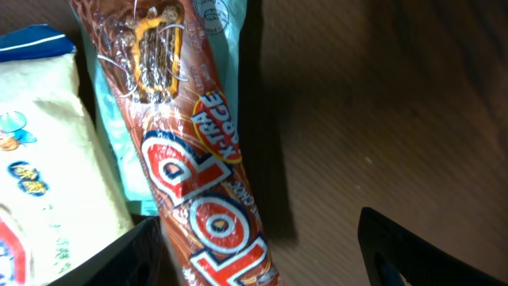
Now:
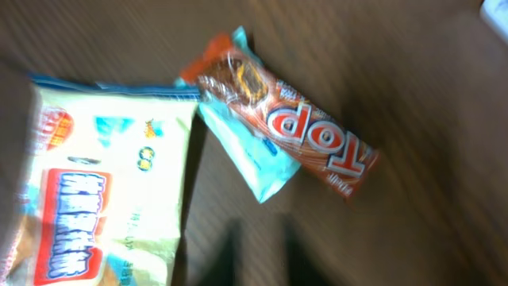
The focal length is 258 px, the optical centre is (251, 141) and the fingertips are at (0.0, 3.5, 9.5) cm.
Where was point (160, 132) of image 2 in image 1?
[27, 136]
